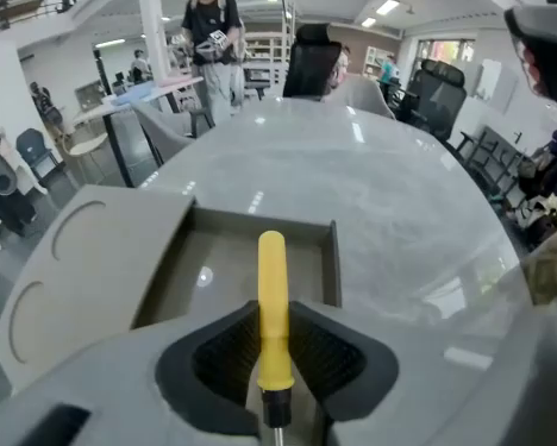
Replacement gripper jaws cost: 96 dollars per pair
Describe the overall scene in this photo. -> A gripper with dark jaws holds a yellow-handled tool over a glossy table, where an open grey box sits. Behind the table is a bright indoor workspace with office chairs, desks and shelving. A person in a dark top stands at the far side, and other people are farther back.
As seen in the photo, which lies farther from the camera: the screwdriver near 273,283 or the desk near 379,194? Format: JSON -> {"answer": "desk"}
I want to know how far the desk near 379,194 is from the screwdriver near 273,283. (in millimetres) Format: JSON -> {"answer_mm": 237}
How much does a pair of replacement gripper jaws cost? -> A pair of replacement gripper jaws costs 96 dollars.
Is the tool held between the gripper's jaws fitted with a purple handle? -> No, the handle of the tool in the gripper is yellow.
